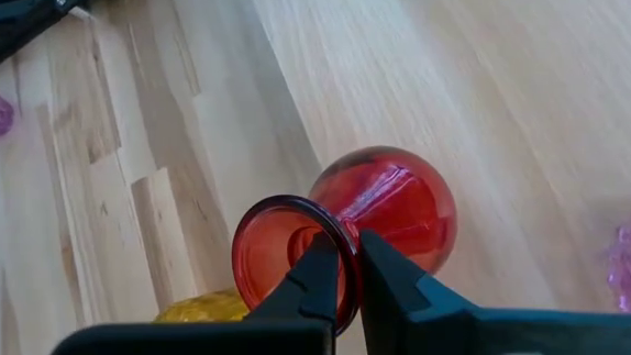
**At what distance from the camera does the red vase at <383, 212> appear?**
13.0 centimetres

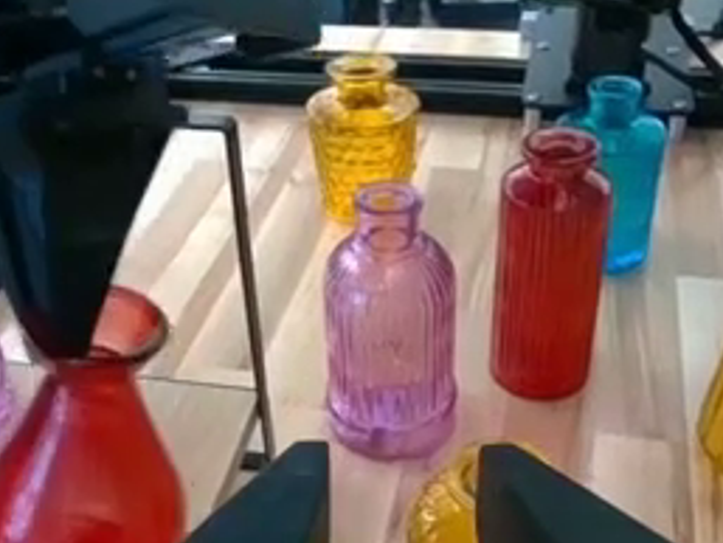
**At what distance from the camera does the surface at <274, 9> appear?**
21.8 centimetres

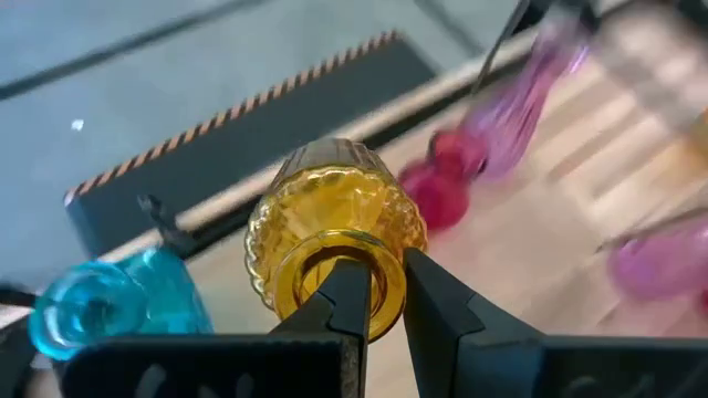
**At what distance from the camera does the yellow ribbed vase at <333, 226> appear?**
10.5 centimetres

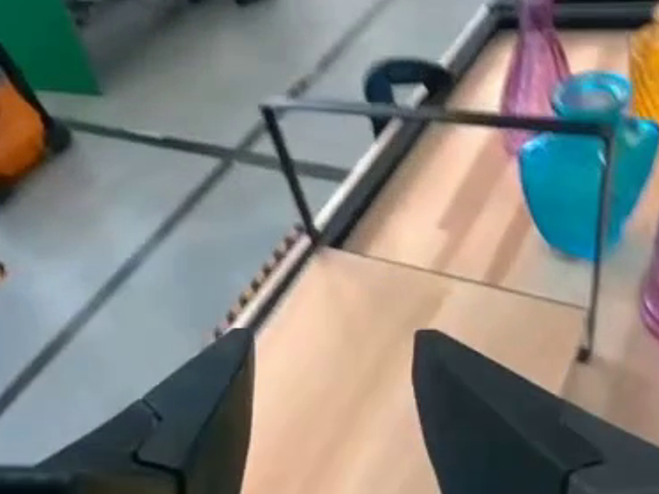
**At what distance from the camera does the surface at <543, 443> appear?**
6.6 centimetres

